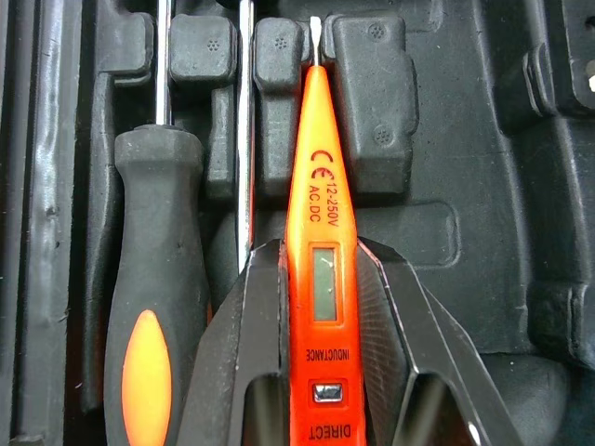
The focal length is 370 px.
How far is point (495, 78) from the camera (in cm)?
11.3
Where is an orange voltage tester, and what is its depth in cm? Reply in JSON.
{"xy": [325, 358], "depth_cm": 8.5}
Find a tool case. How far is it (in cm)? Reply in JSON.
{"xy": [463, 98], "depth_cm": 11.6}
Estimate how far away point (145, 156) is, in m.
0.09
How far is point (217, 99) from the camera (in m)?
0.10
